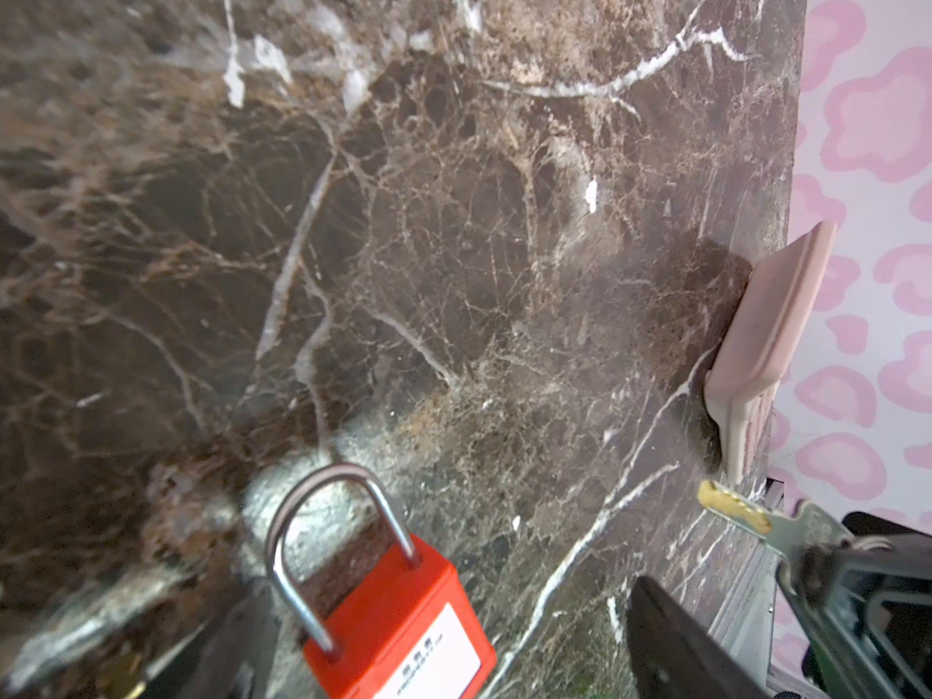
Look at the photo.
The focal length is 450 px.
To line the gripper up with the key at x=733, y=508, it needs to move 7.8 cm to the right.
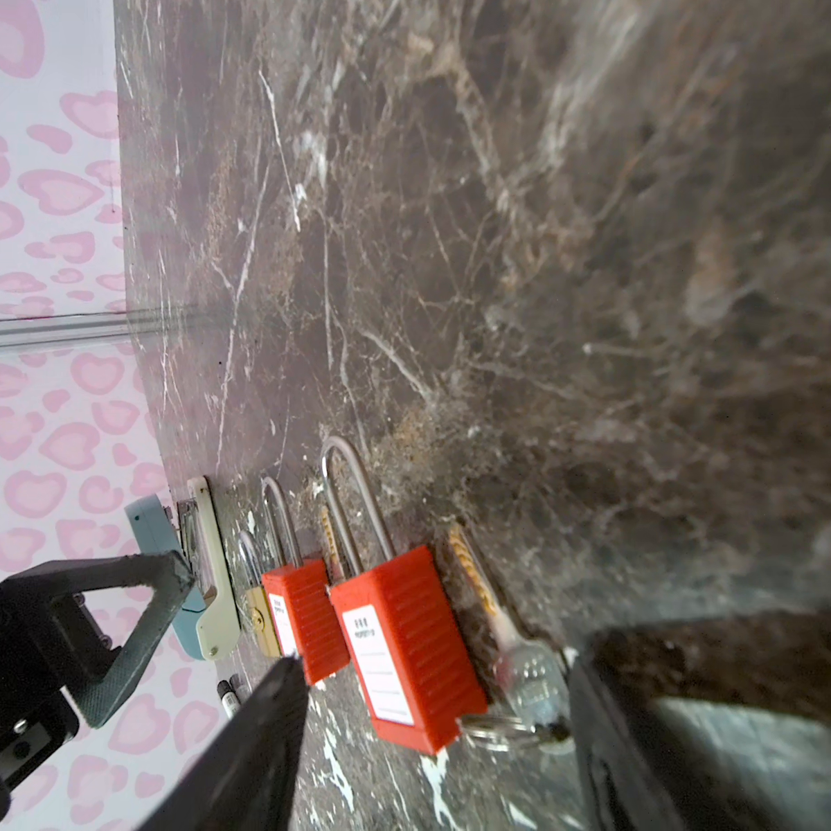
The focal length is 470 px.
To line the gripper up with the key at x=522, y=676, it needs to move 2.3 cm to the right.
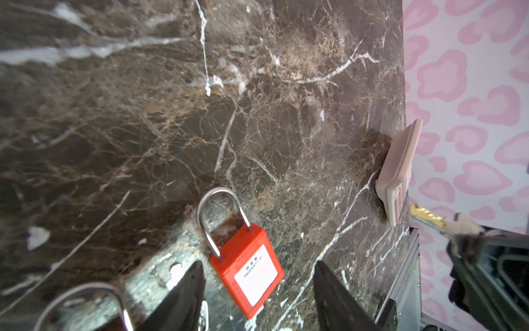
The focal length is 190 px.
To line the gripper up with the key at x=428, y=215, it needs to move 9.7 cm to the right.
